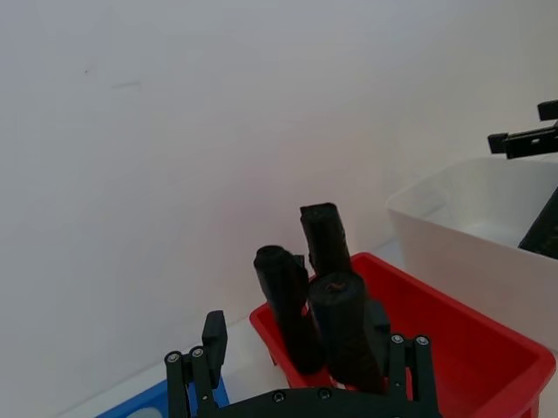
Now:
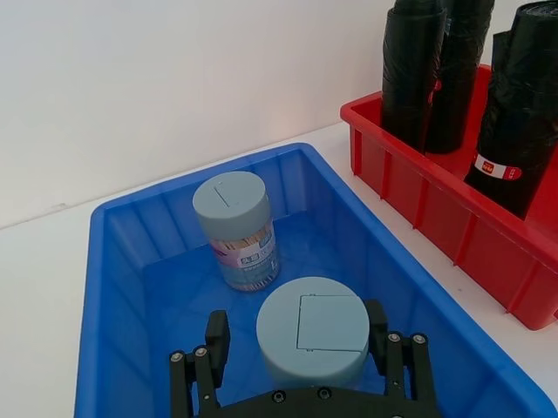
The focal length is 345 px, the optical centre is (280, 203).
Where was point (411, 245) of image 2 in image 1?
out of view
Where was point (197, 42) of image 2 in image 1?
[139, 278]
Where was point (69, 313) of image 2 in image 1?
out of view
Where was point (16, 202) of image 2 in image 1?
out of view
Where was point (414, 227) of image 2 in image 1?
out of view
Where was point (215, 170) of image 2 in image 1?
[141, 401]
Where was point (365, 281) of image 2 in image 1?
out of view
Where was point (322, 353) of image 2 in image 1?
out of view
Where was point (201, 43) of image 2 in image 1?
[142, 278]
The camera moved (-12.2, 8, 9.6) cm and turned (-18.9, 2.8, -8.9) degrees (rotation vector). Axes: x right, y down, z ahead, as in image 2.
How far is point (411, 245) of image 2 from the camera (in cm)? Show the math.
In image 1: out of view, so can't triangulate
Depth ≈ 28.1 cm
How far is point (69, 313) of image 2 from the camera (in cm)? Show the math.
In image 1: out of view, so can't triangulate
Depth ≈ 27.4 cm
